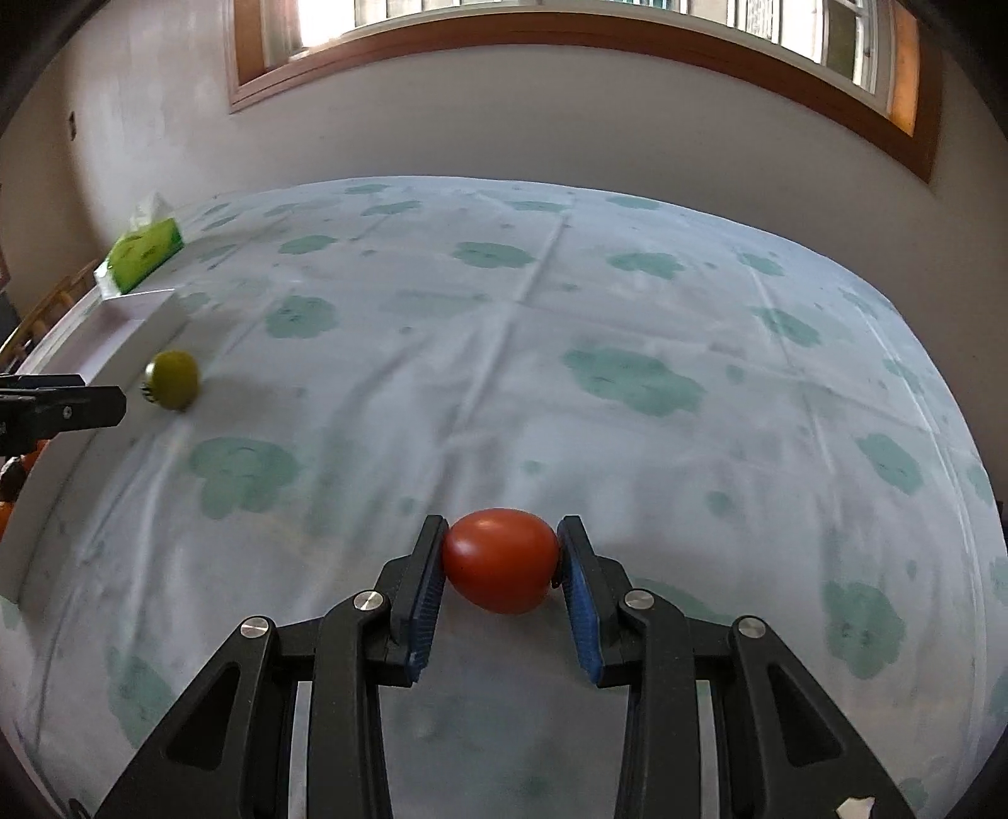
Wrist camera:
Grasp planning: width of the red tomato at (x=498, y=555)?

Something like 3.1 cm.

